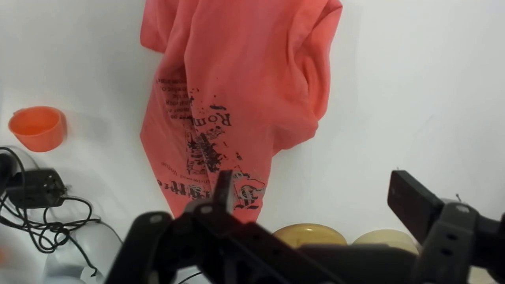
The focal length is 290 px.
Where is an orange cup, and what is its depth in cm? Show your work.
Position in the image: (37, 121)
Edges: (35, 106), (39, 152)
Size in the image = sqrt((39 - 35)**2 + (152 - 106)**2) = 46 px
Physical size ~ 6.3 cm
Distance from the camera = focal length * physical size / size in the image = 290 * 6.3 / 46 = 39.7 cm
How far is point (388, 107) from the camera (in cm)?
39.3
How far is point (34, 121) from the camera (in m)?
0.394
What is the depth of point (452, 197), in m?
0.481
